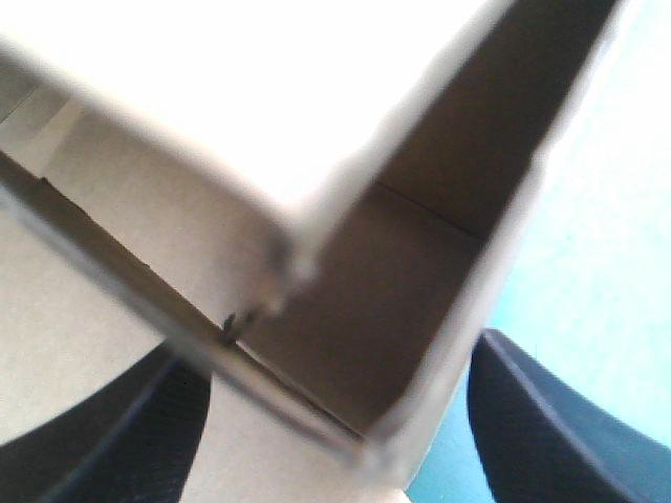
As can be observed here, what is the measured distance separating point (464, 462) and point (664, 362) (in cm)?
9.0

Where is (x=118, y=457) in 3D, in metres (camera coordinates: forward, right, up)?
(0.074, -0.031, -0.033)

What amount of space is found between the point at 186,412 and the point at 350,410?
12.1 cm

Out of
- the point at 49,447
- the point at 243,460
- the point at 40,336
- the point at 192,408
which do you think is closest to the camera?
the point at 49,447

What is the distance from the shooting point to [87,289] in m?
0.25

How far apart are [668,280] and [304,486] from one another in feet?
0.57

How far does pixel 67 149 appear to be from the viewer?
0.942ft

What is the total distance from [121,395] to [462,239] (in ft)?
0.59

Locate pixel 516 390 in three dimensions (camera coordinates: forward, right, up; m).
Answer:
(0.094, 0.033, -0.029)

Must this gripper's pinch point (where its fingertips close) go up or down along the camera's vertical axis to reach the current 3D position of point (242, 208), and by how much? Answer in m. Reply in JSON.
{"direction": "up", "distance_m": 0.042}

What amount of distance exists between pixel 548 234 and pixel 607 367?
0.199 feet

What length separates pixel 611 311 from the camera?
219mm

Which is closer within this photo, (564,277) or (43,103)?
(564,277)

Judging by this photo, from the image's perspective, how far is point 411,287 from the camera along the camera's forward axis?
9.13 inches

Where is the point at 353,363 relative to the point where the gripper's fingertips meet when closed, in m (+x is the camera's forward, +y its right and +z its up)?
(0.098, 0.007, -0.026)

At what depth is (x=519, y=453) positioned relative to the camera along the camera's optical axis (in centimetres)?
9.3

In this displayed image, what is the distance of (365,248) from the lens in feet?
0.80

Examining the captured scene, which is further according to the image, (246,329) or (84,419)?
(246,329)

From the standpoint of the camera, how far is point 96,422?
3.08 inches

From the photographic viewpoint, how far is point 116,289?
9.74 inches

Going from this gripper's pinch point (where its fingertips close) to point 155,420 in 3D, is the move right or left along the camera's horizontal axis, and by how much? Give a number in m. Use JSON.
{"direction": "left", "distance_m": 0.032}

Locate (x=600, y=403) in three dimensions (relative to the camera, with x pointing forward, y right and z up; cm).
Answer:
(20.5, 10.4, -6.9)

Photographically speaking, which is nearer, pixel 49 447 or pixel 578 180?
pixel 49 447

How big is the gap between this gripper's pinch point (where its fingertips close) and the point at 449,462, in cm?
10.7

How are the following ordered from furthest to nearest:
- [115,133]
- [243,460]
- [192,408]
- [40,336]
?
[115,133]
[40,336]
[243,460]
[192,408]

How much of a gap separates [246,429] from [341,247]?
88 millimetres

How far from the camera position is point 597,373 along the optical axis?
0.687 feet
